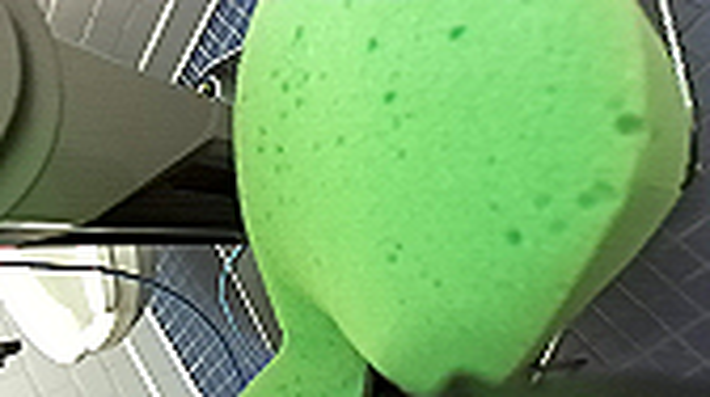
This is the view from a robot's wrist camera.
<question>From the camera, how far is pixel (82, 377)?</question>
<answer>approx. 1074 mm</answer>
<question>For this image, determine the depth of pixel (686, 31).</question>
<answer>approx. 328 mm</answer>
<question>is pixel (707, 361) nearer to camera compared to pixel (48, 306)</question>
<answer>yep</answer>
<question>distance camera pixel (209, 31)</question>
<answer>approx. 1021 mm</answer>
<question>Estimate the distance between the camera and pixel (568, 348).</question>
<answer>approx. 381 mm</answer>
<question>Depth to pixel (73, 323), please.</question>
<answer>approx. 723 mm</answer>
